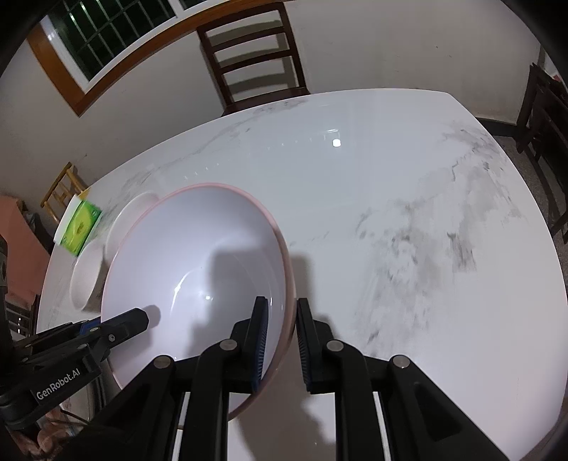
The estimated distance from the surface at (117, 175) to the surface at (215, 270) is 55.3cm.
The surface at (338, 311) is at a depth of 18.5cm.
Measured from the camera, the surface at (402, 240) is 19.7cm away.
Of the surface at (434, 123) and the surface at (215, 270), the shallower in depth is the surface at (215, 270).
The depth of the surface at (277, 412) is 15.4cm.
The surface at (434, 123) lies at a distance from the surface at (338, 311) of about 35.4cm.
